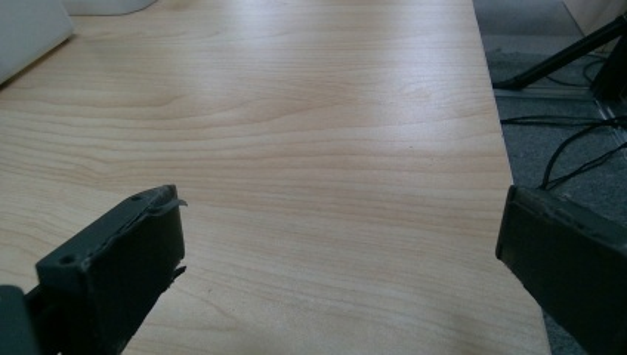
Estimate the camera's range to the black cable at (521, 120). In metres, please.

1.093 metres

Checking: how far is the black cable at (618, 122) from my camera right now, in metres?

1.016 metres

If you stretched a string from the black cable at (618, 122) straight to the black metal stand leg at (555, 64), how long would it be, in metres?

0.269 metres

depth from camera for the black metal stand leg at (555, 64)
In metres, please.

1.109 metres

